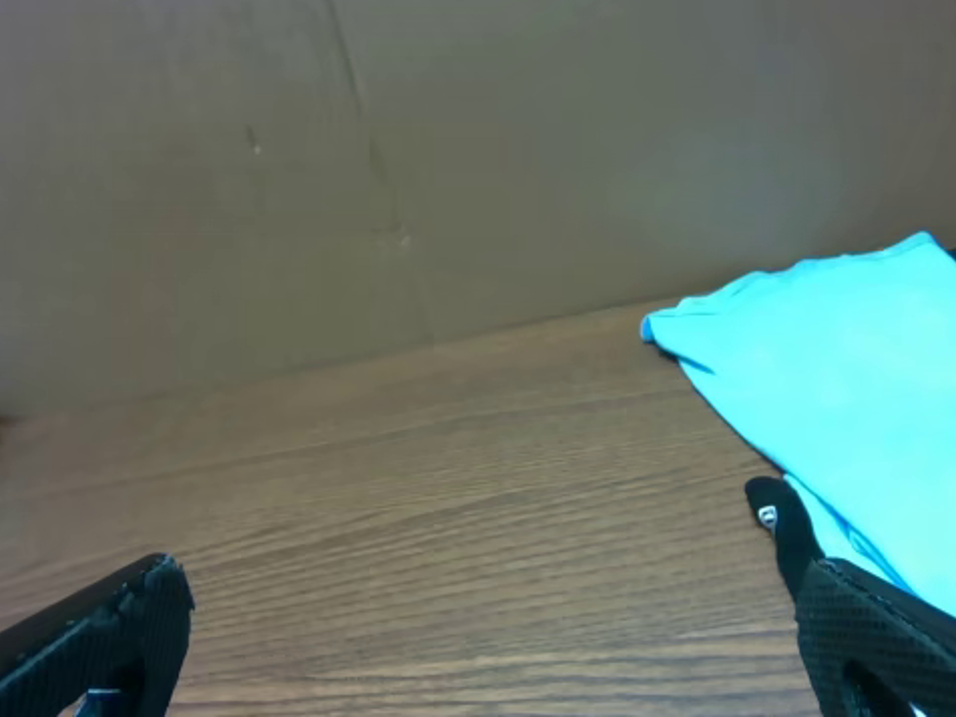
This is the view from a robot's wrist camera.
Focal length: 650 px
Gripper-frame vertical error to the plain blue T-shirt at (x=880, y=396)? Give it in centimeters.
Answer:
For the arm to point straight at the plain blue T-shirt at (x=880, y=396), its up/down shift in the gripper's own frame is 11.2 cm down.
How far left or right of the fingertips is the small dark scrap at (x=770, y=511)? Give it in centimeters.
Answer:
From here, 13.9 cm right.
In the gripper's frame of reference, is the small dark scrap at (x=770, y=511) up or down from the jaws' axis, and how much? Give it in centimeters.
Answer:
For the arm to point straight at the small dark scrap at (x=770, y=511), its up/down shift in the gripper's frame is 13.7 cm down.
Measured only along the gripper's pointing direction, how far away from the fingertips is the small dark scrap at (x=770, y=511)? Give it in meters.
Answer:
Approximately 0.194 m.
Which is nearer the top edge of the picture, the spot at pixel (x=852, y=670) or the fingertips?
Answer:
The fingertips are nearer the top of the picture than the spot at pixel (x=852, y=670).
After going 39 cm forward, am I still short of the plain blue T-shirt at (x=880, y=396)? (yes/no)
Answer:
no
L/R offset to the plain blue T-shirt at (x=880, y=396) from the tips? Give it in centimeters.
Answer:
22.9 cm right to line up with the plain blue T-shirt at (x=880, y=396).
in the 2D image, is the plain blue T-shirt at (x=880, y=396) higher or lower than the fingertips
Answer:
The plain blue T-shirt at (x=880, y=396) is higher in the 2D image.
